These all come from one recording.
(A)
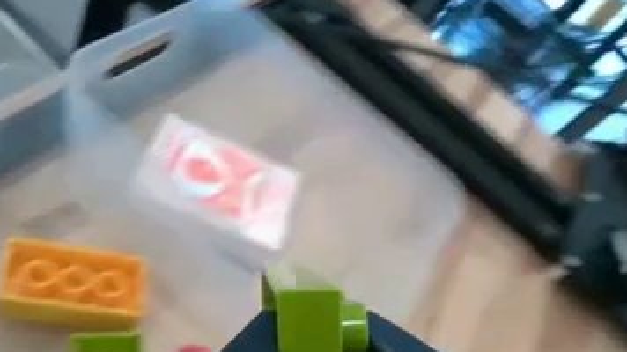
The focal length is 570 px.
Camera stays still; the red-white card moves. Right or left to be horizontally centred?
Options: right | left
right
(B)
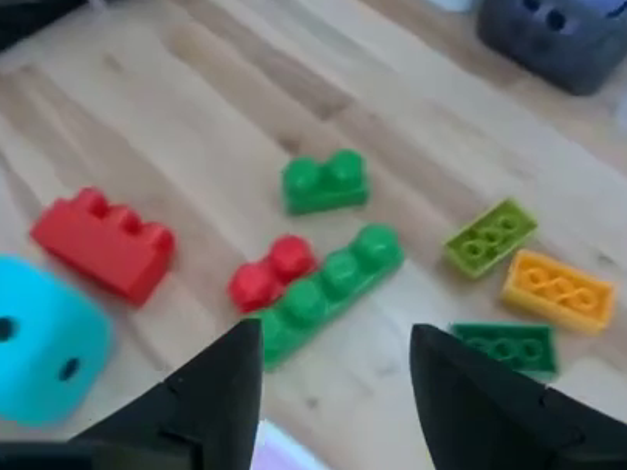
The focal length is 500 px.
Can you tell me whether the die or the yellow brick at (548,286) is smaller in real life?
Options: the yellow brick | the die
the yellow brick
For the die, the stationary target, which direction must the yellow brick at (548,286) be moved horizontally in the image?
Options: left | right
left
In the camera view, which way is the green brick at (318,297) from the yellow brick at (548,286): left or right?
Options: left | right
left
